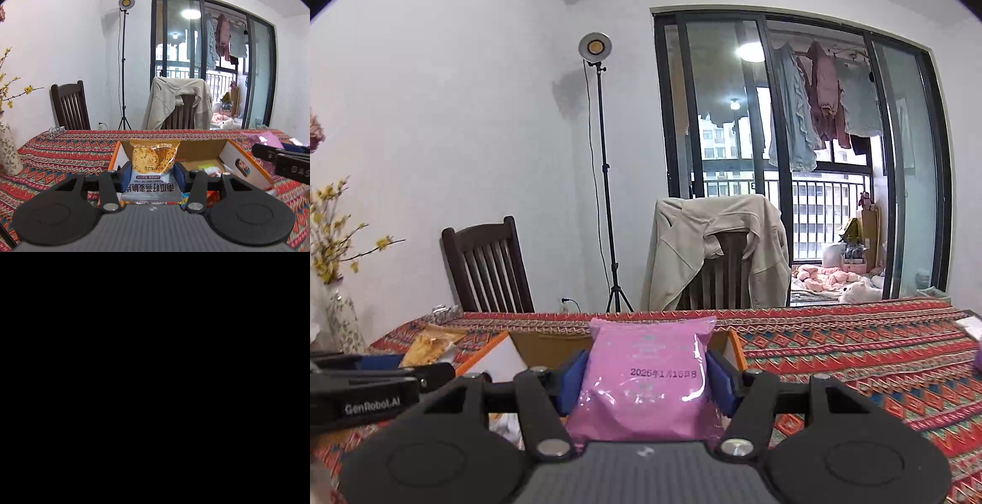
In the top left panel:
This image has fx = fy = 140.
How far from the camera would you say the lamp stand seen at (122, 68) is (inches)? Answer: I'd say 60.4 in.
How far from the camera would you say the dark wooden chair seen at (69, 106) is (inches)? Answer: I'd say 33.3 in.
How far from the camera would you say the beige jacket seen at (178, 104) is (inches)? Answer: I'd say 45.5 in.
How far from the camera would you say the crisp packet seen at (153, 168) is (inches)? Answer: I'd say 5.6 in.
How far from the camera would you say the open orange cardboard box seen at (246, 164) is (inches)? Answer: I'd say 11.9 in.
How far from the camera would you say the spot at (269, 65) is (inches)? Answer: I'd say 72.9 in.
